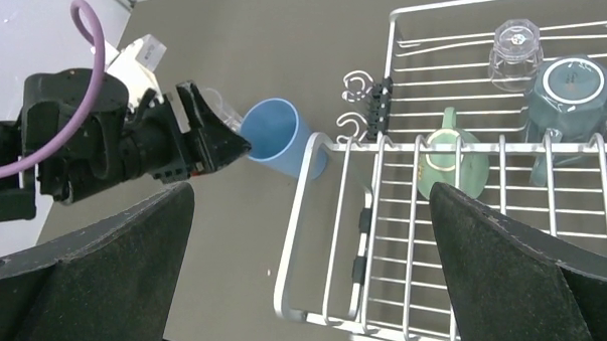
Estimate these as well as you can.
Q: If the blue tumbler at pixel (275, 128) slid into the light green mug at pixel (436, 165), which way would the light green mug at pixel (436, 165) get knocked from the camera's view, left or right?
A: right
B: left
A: A
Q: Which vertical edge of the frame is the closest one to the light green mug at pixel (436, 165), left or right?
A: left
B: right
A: B
